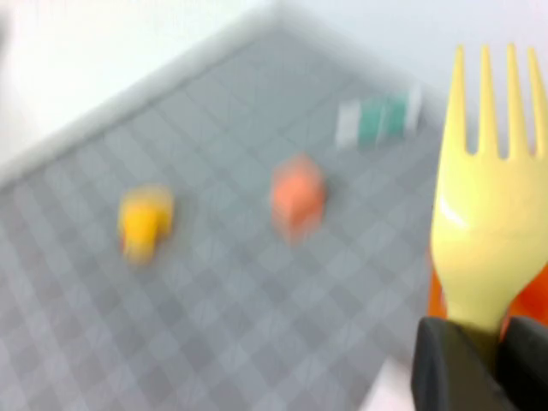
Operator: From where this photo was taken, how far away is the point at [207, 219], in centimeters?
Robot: 49.8cm or so.
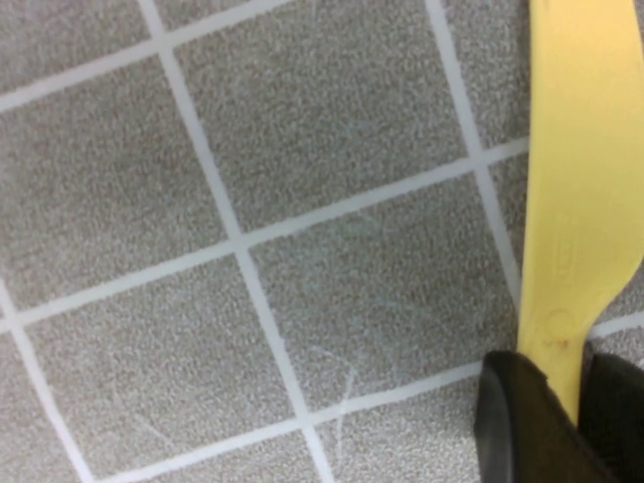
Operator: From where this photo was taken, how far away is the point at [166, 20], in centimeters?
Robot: 11.1cm or so.
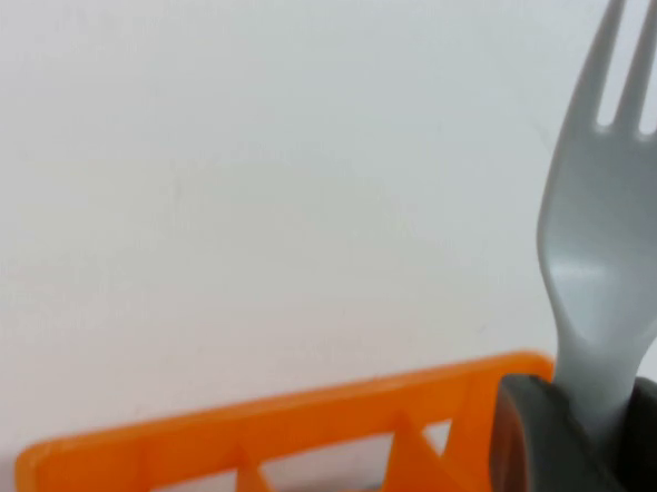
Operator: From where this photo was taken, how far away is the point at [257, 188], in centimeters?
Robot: 27.5cm or so.
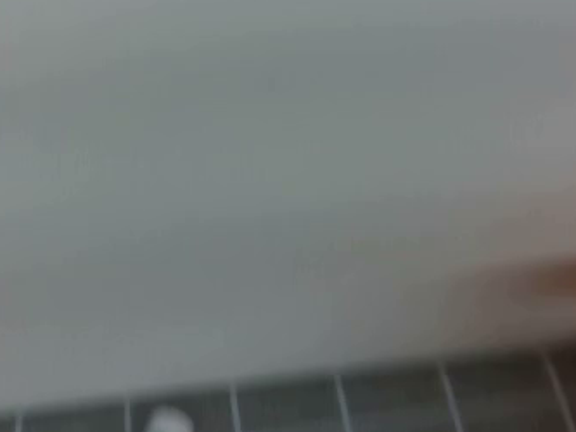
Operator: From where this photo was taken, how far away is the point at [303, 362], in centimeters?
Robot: 48.3cm or so.
